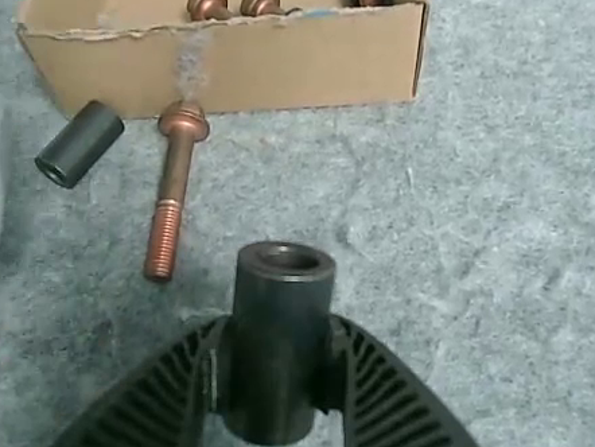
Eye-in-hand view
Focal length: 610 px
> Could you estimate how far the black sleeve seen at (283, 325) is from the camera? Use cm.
10.6 centimeters.
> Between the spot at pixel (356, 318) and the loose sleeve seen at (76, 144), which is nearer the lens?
The spot at pixel (356, 318).
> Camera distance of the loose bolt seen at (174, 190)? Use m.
0.231 meters.
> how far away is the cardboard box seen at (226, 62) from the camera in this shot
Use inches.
9.2 inches.
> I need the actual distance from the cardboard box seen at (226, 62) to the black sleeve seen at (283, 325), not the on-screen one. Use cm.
15.3 centimeters.
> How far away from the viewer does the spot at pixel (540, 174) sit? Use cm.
23.3 centimeters.
